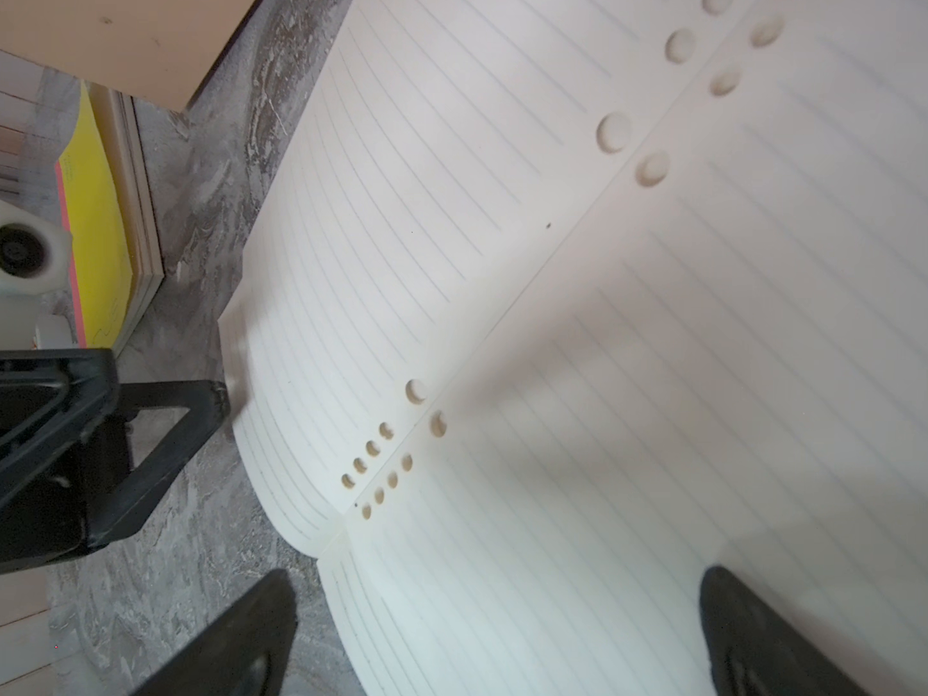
how far to the notebook near (691, 283) from the fingertips
A: 17 centimeters
B: 5 centimeters
C: 11 centimeters
D: 8 centimeters
D
